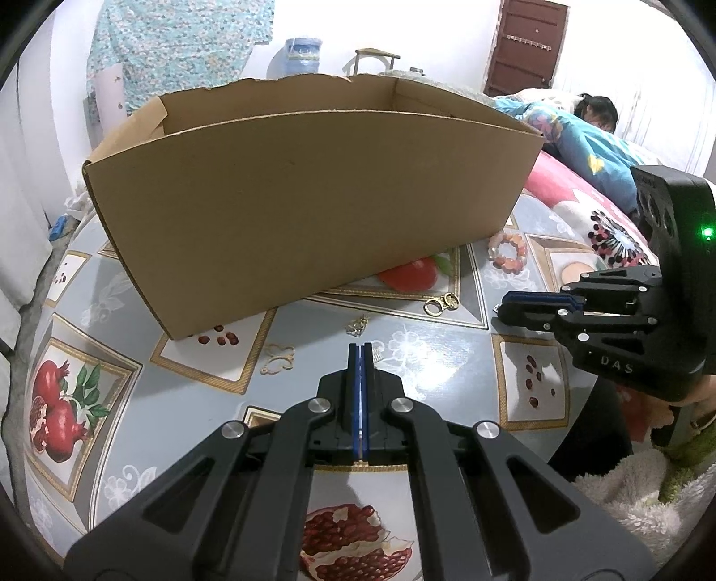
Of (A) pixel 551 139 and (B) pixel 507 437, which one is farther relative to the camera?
(A) pixel 551 139

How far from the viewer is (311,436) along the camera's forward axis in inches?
2.76

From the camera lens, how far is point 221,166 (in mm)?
84

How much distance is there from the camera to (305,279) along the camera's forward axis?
15.6 centimetres

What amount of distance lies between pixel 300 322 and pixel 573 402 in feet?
0.643

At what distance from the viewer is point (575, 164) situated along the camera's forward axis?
47.8cm

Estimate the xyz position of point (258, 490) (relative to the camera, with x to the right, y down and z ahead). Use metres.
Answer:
(-0.022, 0.045, 0.045)

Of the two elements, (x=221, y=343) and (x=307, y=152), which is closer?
(x=307, y=152)

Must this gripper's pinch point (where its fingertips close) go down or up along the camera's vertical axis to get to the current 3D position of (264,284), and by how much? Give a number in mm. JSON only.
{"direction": "up", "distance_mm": 35}

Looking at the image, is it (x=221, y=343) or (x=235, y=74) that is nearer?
(x=221, y=343)

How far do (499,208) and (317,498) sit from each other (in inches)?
9.67

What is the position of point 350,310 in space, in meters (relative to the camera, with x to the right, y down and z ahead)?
(-0.006, 0.015, 0.169)

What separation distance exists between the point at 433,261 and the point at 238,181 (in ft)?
0.517

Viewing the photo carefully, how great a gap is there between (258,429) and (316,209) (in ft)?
0.309

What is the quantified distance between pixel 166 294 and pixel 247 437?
8.6 centimetres

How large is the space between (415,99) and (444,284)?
0.796ft

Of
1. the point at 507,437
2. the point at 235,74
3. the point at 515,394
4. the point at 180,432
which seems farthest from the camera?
the point at 235,74

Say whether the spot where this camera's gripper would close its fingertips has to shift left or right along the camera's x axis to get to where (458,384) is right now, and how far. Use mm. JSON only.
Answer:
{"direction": "right", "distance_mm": 56}

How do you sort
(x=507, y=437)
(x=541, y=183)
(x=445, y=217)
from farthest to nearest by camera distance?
(x=541, y=183) > (x=445, y=217) > (x=507, y=437)

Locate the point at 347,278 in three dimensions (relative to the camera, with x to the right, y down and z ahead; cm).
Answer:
(-0.8, -0.4, 17.5)

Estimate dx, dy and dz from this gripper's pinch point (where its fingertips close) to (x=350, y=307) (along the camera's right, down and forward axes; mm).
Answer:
(-6, -21, 40)

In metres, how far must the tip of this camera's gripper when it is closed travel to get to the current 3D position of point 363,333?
0.029

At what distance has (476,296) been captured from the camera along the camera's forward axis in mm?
189

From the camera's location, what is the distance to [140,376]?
11.5cm

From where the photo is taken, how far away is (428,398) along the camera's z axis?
134mm

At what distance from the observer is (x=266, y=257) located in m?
0.128

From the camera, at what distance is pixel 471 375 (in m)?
0.146
